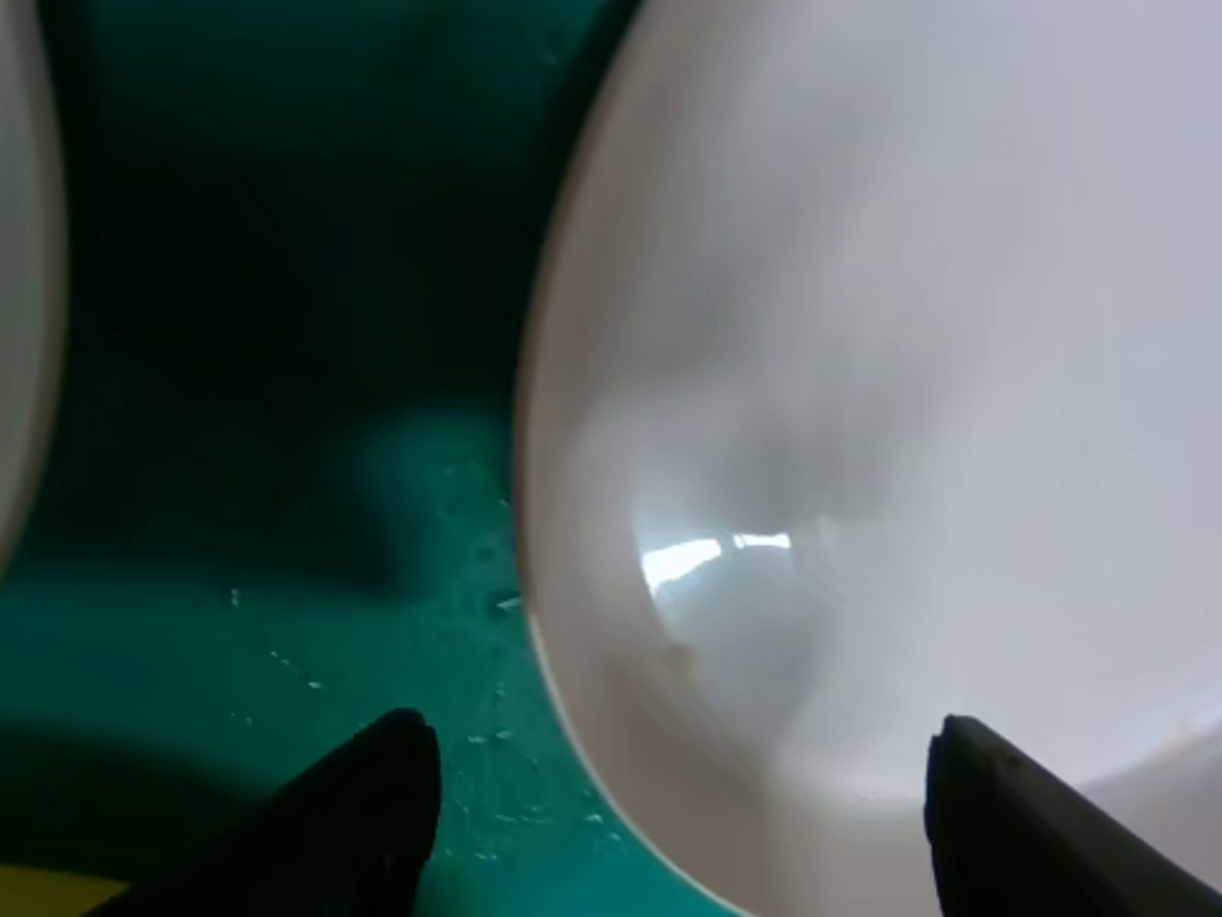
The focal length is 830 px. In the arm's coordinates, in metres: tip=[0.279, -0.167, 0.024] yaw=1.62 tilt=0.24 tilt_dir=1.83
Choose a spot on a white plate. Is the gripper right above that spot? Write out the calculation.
White plate: at (1014, 383)
Where the gripper would land: (634, 618)
Offset right in the picture ≈ 0.058 m
Offset up in the picture ≈ 0.031 m
Picture right, in the arm's axes = (cos(yaw), sin(yaw)) = (cos(1.62), sin(1.62)) = (-0.049, 0.999)
Picture up, in the arm's axes = (-sin(yaw), cos(yaw)) = (-0.999, -0.049)
Move = offset right × picture right + offset up × picture up = 0.058 × (-0.049, 0.999) + 0.031 × (-0.999, -0.049) = (-0.034, 0.056) m
Target = tip + move = (0.279, -0.167) + (-0.034, 0.056) = (0.245, -0.111) m
Distance to move = √((-0.034)² + 0.056²) = 0.066 m
Lined up (within 0.02 m)? 0.066 ≥ 0.02, so no
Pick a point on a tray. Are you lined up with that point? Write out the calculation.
Tray: at (248, 383)
Where the gripper would land: (634, 618)
Offset right in the picture ≈ -0.045 m
Offset up in the picture ≈ 0.038 m
Picture right, in the arm's axes = (cos(yaw), sin(yaw)) = (cos(1.62), sin(1.62)) = (-0.049, 0.999)
Picture up, in the arm's axes = (-sin(yaw), cos(yaw)) = (-0.999, -0.049)
Move = offset right × picture right + offset up × picture up = -0.045 × (-0.049, 0.999) + 0.038 × (-0.999, -0.049) = (-0.036, -0.047) m
Target = tip + move = (0.279, -0.167) + (-0.036, -0.047) = (0.243, -0.214) m
Distance to move = √((-0.036)² + (-0.047)²) = 0.059 m
Lined up (within 0.02 m)? 0.059 ≥ 0.02, so no
